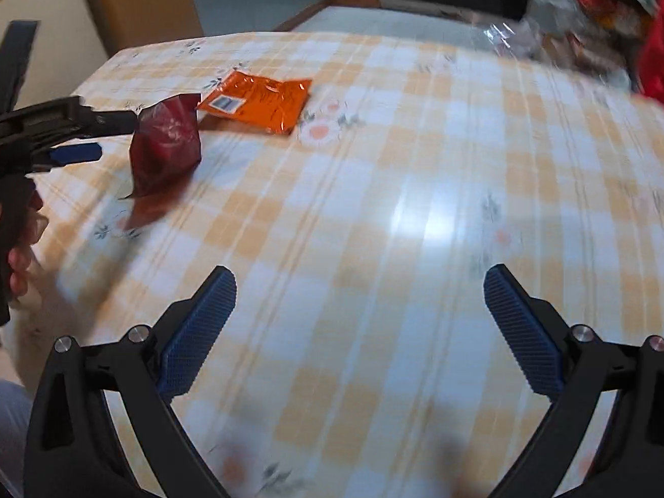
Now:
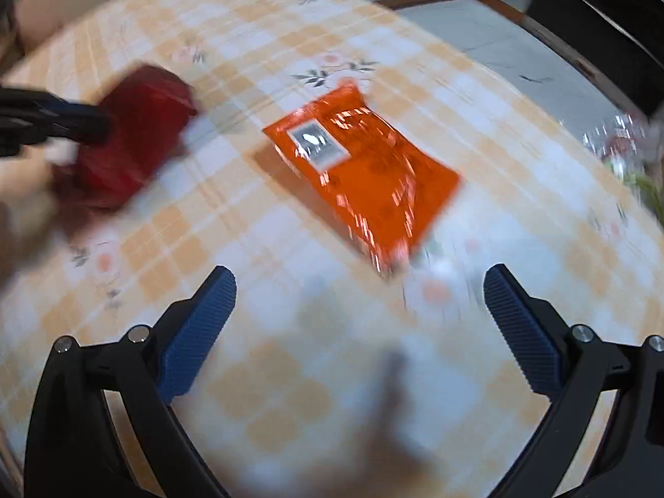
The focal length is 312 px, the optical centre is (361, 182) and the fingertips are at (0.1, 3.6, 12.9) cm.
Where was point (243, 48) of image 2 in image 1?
[165, 90]
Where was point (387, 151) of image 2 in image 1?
[265, 88]
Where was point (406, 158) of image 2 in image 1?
[277, 87]
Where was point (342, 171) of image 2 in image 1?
[245, 107]
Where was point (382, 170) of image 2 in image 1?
[266, 98]
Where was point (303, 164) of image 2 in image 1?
[224, 113]
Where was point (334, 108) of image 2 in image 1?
[229, 85]
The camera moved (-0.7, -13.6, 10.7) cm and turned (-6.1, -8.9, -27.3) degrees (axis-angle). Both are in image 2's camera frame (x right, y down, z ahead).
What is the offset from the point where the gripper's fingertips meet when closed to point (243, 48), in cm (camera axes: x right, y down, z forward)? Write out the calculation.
Match in image 1: (165, 90)
Lens distortion: too large to triangulate
Estimated depth: about 26.5 cm
Right of the camera: about -11.4 cm
Down from the camera: about -13.0 cm
Offset = (right, down, depth) - fingertips = (-11.4, -13.0, 26.5) - (0.1, 3.6, 12.9) = (-11.5, -16.6, 13.6) cm
Would closing now pinch that exact spot? no
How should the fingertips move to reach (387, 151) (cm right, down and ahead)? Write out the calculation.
Match in image 1: (265, 88)
Lens distortion: too large to triangulate
Estimated depth: about 19.6 cm
Right of the camera = (x - centre x) * depth / focal length = (387 - 361) * 19.6 / 312 = 1.6 cm
Down from the camera = (y - centre y) * depth / focal length = (151 - 182) * 19.6 / 312 = -1.9 cm
Offset = (right, down, depth) - fingertips = (1.6, -1.9, 19.6) - (0.1, 3.6, 12.9) = (1.5, -5.5, 6.7) cm
Would closing now pinch that exact spot? no
